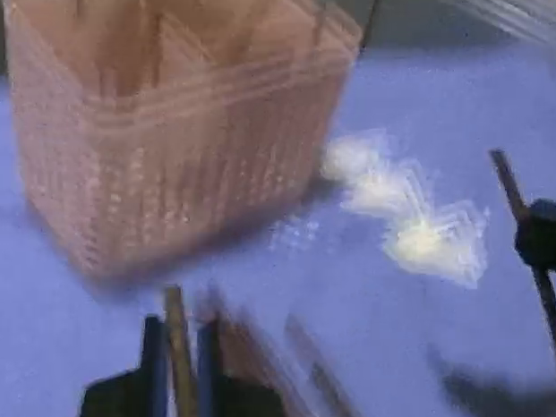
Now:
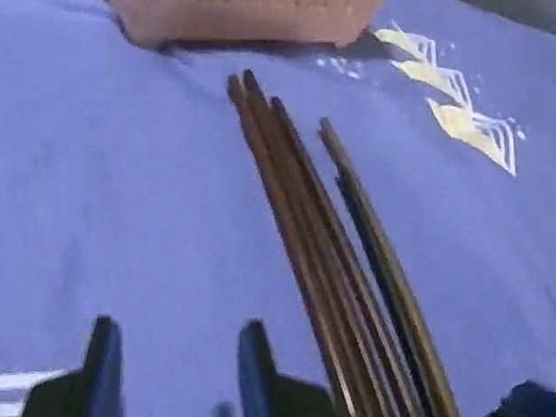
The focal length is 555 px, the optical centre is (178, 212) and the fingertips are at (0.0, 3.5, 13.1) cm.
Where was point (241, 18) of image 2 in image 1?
[190, 231]
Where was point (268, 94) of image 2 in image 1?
[234, 306]
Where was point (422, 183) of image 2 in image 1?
[392, 342]
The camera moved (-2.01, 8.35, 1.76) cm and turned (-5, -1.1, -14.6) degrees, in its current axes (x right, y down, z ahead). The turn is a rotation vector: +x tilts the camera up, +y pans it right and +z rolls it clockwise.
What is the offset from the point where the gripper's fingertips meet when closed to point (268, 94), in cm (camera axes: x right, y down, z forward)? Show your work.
Same point in image 1: (234, 306)
Lens distortion: small
Without the rotation = (234, 306) rotated by (5, 1.1, 14.6) degrees = (225, 270)
Disparity in y = 270 - 94 = 176 px
Pixels from centre = 270 - 212 = 58 px
Depth = (focal length * move down - pixels from centre * move ahead) / disparity = (555 * 8.35 - 58 * 1.76) / 176 = (4634.25 - 102.08) / 176 = 4532.17 / 176 = 25.8 cm
Right of the camera = (x - centre x) * depth / focal length = (268 - 178) * 25.8 / 555 = 4.2 cm
Down from the camera = (y - centre y) * depth / focal length = (94 - 212) * 25.8 / 555 = -5.5 cm
Offset = (right, down, depth) - fingertips = (4.2, -5.5, 25.8) - (0.0, 3.5, 13.1) = (4.2, -9.0, 12.7) cm
Between the fingers? no
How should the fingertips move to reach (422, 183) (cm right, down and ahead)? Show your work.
Same point in image 1: (392, 342)
Lens distortion: too large to triangulate
Depth by eye ≈ 25.1 cm
Right of the camera ≈ 11.8 cm
Down from the camera ≈ -1.4 cm
Offset = (right, down, depth) - fingertips = (11.8, -1.4, 25.1) - (0.0, 3.5, 13.1) = (11.8, -4.9, 12.0) cm
Between the fingers? no
